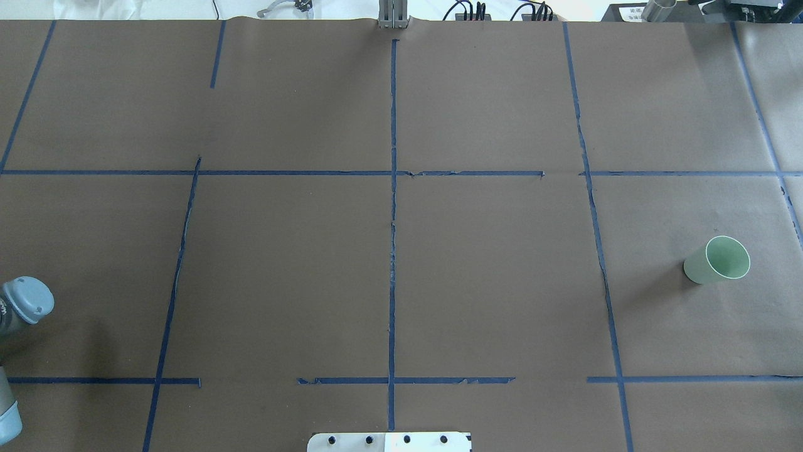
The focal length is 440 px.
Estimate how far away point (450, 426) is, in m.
0.733
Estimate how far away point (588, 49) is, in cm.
101.6
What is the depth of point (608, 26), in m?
1.038
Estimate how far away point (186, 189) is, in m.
0.884
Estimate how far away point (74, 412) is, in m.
0.733
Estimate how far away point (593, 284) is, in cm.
81.9
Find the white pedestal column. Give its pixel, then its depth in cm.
(356, 441), 70.8 cm
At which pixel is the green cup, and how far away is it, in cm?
(724, 257), 79.7 cm
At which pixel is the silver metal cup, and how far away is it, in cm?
(655, 10), 107.5 cm
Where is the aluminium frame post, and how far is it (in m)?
(392, 14), 0.991 m
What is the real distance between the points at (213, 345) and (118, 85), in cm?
63.1
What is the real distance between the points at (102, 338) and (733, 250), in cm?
112.9
